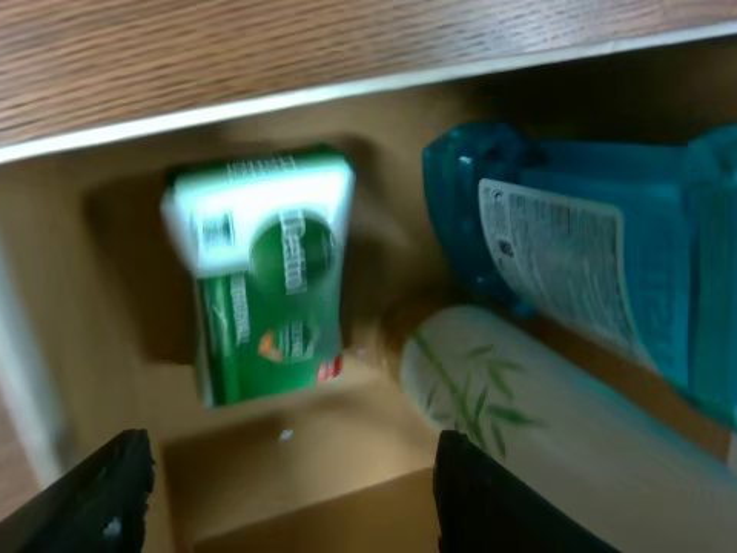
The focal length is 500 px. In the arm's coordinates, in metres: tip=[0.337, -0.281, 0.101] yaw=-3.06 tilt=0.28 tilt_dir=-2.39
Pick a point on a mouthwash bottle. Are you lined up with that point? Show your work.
Mouthwash bottle: pixel (621, 237)
Going straight down, the gripper lands at: (246, 322)
Error right in the image ≈ 0.082 m
Error up in the image ≈ 0.036 m
Image right, in the arm's axes = (cos(yaw), sin(yaw)) = (cos(-3.06), sin(-3.06)) = (-0.997, -0.082)
Image up, in the arm's axes = (-sin(yaw), cos(yaw)) = (0.082, -0.997)
Move = error right * image right + error up * image up = 0.082 * (-0.997, -0.082) + 0.036 * (0.082, -0.997) = (-0.079, -0.043) m
New position = tip + move = (0.337, -0.281) + (-0.079, -0.043) = (0.258, -0.324) m
Distance to move = sqrt((-0.079)^2 + (-0.043)^2) = 0.090 m
Lined up (within 0.02 m)? 0.090 >= 0.02, so no
